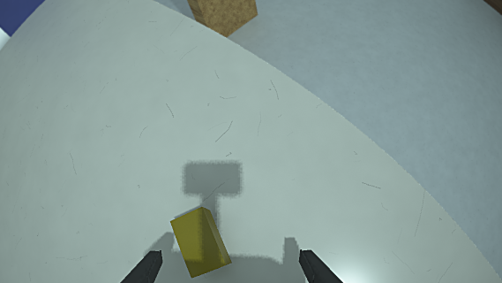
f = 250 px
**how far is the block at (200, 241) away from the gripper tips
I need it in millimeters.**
39 mm.

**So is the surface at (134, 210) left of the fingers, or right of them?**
Left, I think.

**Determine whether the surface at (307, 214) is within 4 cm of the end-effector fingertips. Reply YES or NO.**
NO

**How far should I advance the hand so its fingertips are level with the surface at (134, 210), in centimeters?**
Something like 7.8 cm.

